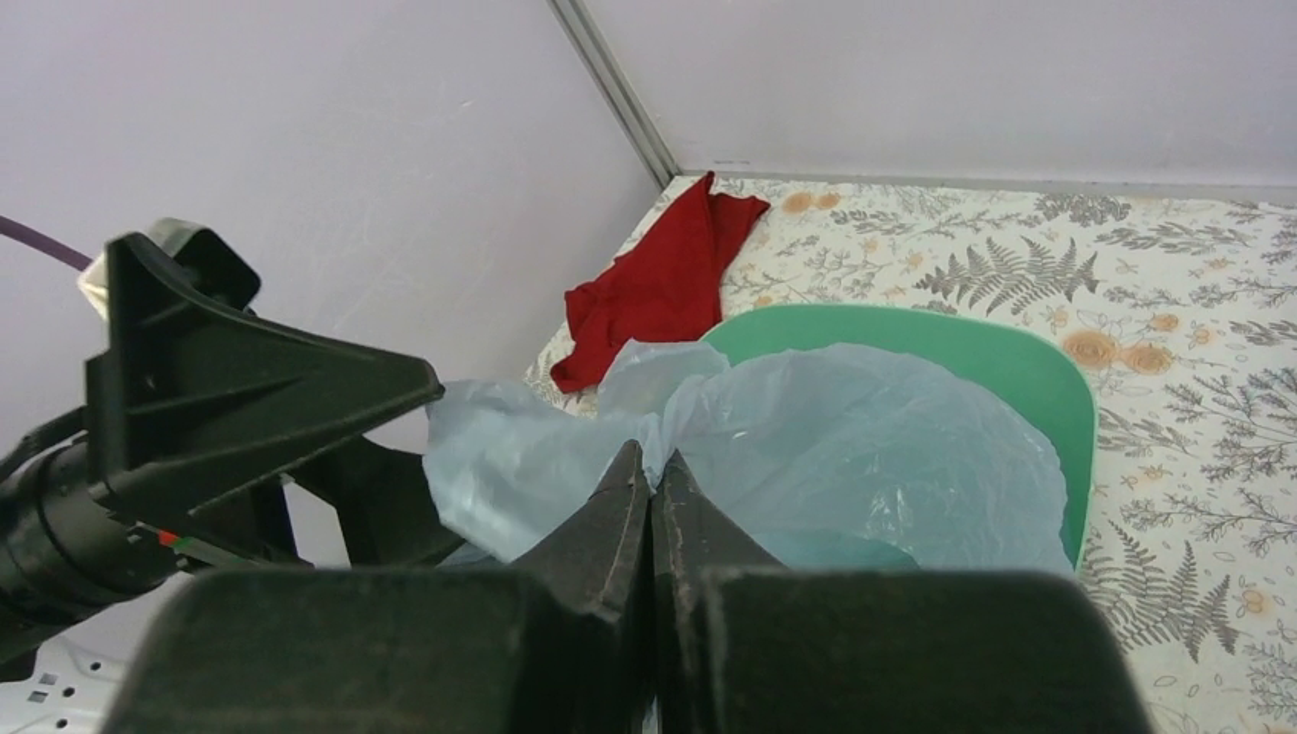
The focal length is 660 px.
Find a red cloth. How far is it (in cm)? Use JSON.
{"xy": [650, 302], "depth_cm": 78.3}
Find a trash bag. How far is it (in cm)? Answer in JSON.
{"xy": [808, 450], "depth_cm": 17.7}
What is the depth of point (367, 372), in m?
0.192
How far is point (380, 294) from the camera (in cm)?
76.3
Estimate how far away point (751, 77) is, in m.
0.780
